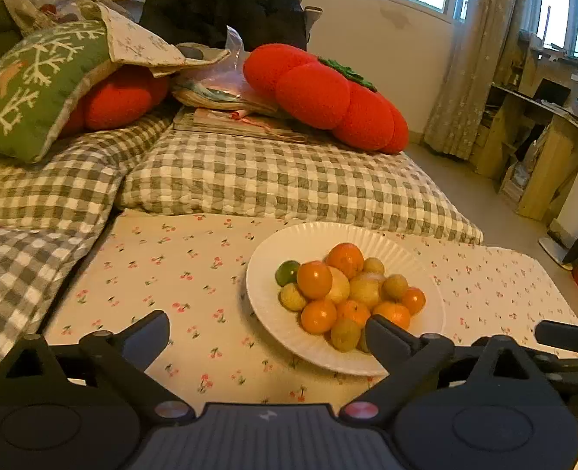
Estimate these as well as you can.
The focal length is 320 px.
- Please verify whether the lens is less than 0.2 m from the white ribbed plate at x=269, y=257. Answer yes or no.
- no
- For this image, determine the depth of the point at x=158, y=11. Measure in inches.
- 33.2 in
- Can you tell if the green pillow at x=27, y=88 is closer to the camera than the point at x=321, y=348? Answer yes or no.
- no
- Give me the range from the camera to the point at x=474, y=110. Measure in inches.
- 76.4 in
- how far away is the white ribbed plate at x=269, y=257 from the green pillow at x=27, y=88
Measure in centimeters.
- 42.8 cm
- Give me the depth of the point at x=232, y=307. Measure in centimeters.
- 32.4 cm
